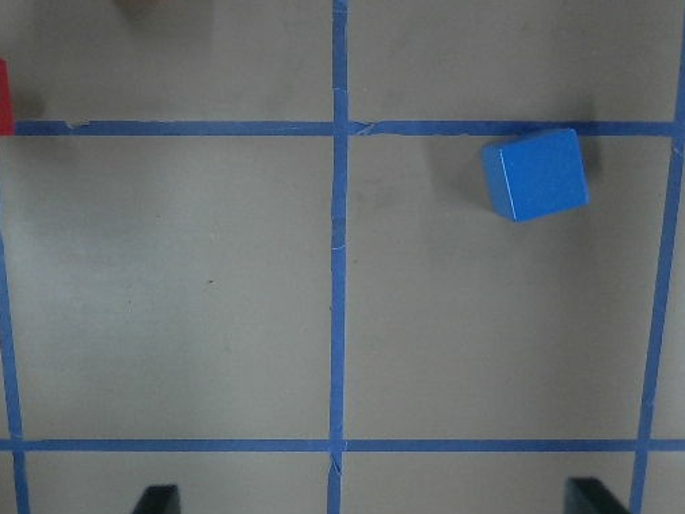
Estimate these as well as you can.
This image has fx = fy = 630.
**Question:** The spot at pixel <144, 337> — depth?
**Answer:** 18.3 in

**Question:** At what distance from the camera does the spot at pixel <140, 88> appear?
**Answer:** 17.1 in

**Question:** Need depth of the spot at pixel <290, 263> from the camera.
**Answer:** 18.1 in

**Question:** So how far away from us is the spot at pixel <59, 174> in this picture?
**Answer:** 17.4 in

